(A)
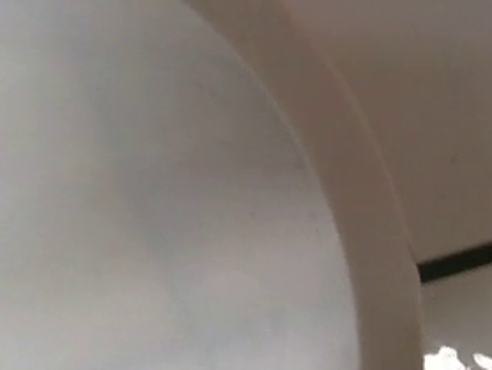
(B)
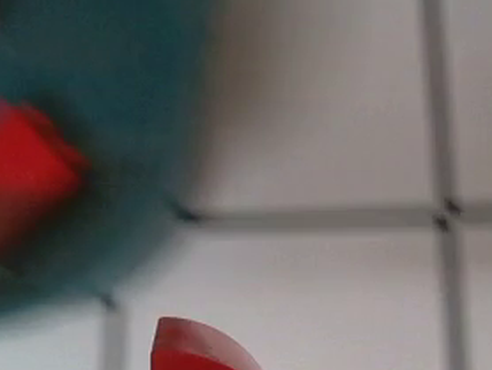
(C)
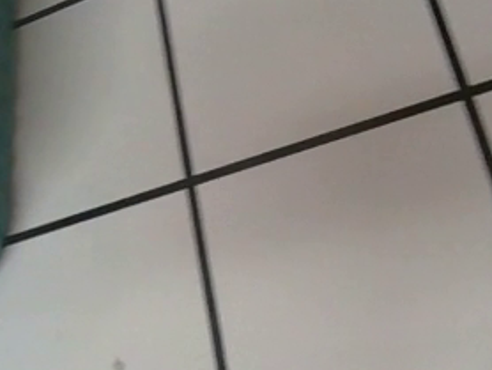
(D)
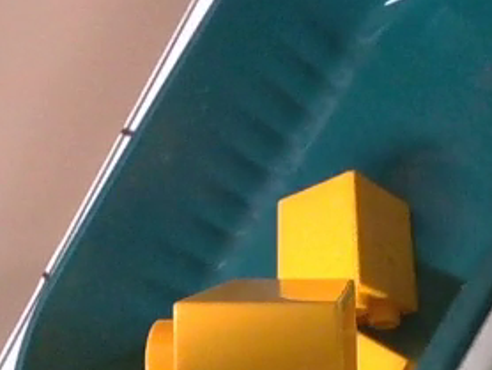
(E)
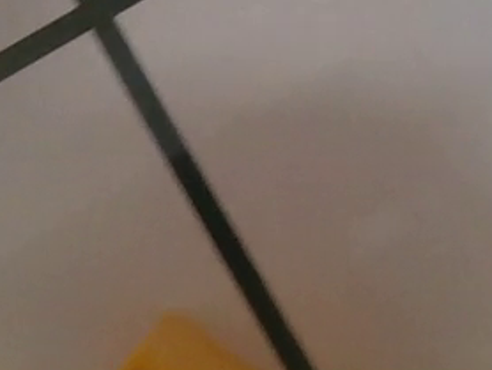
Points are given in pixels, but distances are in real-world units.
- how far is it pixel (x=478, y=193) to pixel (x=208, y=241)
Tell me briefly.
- Roughly 1.6 in.
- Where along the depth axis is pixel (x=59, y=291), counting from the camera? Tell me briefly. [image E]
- Depth: 4.0 in.
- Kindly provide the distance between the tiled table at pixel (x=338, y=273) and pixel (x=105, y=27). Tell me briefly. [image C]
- Best guess: 5.7 in.
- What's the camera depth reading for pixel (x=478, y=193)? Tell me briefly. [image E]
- 4.0 in.
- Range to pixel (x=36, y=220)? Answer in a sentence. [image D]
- It's about 19.2 in away.
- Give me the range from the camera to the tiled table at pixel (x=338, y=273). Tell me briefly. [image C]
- Depth: 8.9 in.
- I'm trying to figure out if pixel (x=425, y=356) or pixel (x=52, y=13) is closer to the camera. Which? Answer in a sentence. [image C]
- That's pixel (x=425, y=356).
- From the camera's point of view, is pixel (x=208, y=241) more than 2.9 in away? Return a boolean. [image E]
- true
